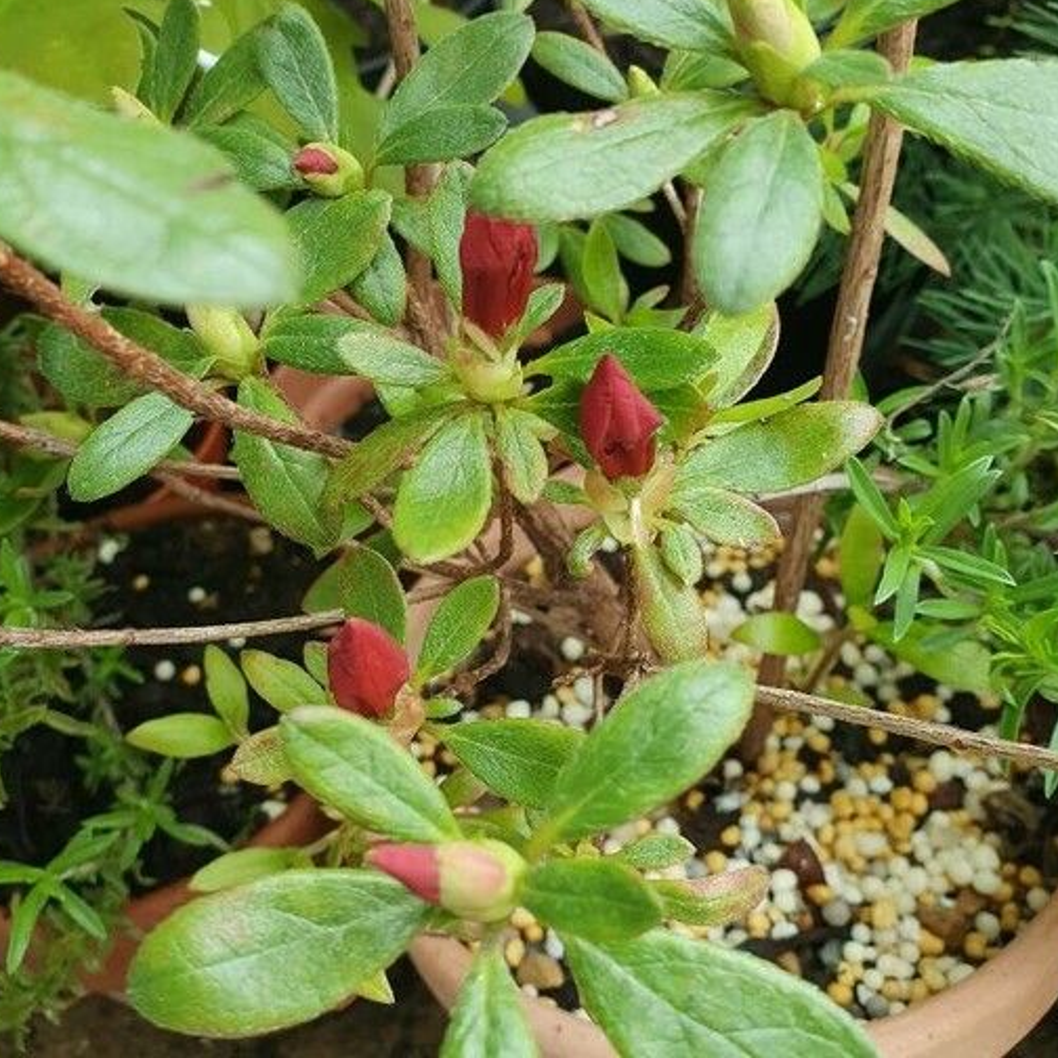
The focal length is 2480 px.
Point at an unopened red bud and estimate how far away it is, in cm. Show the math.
Pixel: (618, 422)
Opposite edges: (603, 355), (630, 475)
Size in the image = sqrt((630 - 603)**2 + (475 - 355)**2) = 123 px
Actual size ~ 2.0 cm
Distance from the camera = focal length * actual size / size in the image = 2480 * 2.0 / 123 = 40.3 cm
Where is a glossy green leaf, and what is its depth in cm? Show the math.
Pixel: (706, 1002)
Opposite edges: (574, 972), (876, 1050)
Size in the image = sqrt((876 - 574)**2 + (1050 - 972)**2) = 312 px
Actual size ~ 4.8 cm
Distance from the camera = focal length * actual size / size in the image = 2480 * 4.8 / 312 = 38.2 cm
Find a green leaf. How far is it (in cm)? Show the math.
Pixel: (271, 951)
Opposite edges: (129, 996), (422, 903)
Size in the image = sqrt((422 - 129)**2 + (996 - 903)**2) = 307 px
Actual size ~ 4.7 cm
Distance from the camera = focal length * actual size / size in the image = 2480 * 4.7 / 307 = 38.0 cm
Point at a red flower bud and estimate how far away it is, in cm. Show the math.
Pixel: (456, 874)
Opposite edges: (368, 857), (517, 886)
Size in the image = sqrt((517 - 368)**2 + (886 - 857)**2) = 152 px
Actual size ~ 2.3 cm
Distance from the camera = focal length * actual size / size in the image = 2480 * 2.3 / 152 = 37.5 cm
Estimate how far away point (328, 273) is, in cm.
43.8
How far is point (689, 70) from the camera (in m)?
0.491
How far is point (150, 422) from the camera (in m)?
0.445
